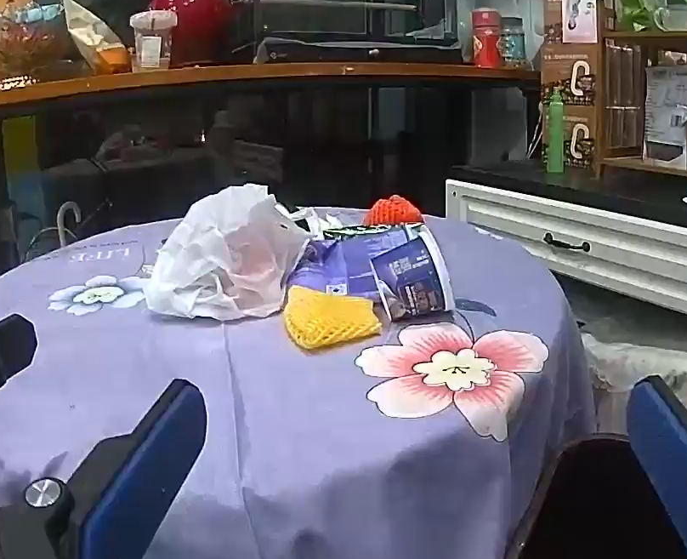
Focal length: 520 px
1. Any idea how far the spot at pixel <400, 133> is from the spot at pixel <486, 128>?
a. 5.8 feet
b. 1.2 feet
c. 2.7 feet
b
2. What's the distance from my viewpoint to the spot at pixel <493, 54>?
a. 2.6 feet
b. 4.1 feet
b
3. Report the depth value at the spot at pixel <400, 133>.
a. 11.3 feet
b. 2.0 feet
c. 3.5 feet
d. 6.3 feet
d
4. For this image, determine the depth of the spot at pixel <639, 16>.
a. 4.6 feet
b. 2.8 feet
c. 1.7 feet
b
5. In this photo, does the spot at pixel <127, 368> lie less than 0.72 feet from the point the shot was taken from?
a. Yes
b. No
b
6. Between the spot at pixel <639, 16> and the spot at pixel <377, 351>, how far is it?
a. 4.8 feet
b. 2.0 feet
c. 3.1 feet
c
